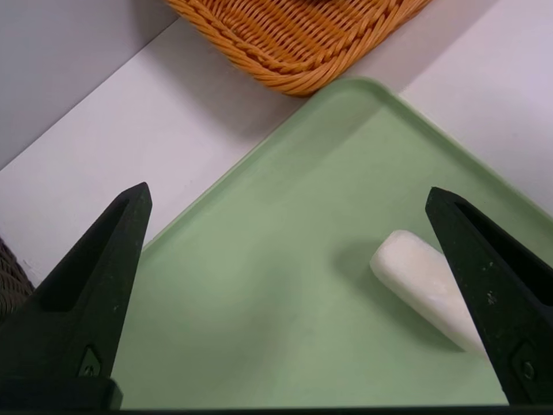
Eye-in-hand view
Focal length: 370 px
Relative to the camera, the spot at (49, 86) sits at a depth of 319 millimetres.
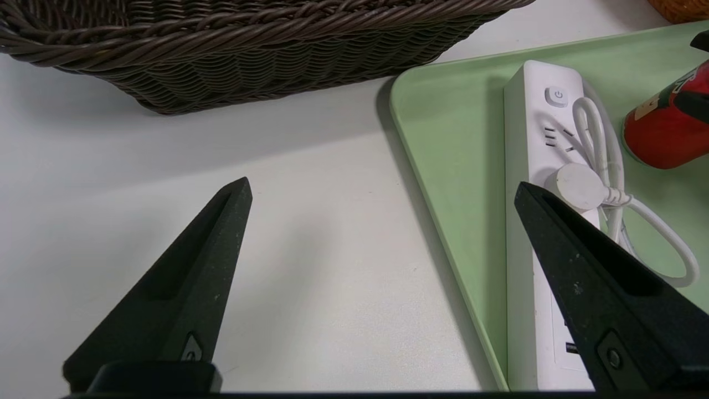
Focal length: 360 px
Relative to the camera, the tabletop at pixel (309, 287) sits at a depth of 225 millimetres.
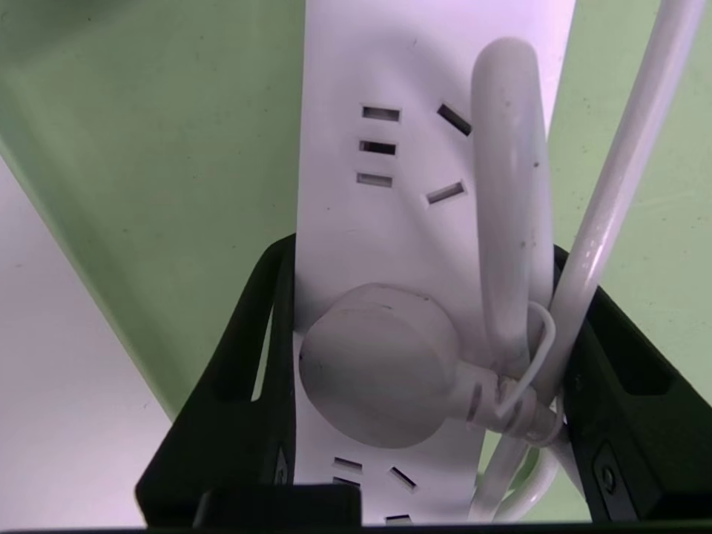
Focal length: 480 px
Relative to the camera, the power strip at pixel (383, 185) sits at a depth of 103 millimetres.
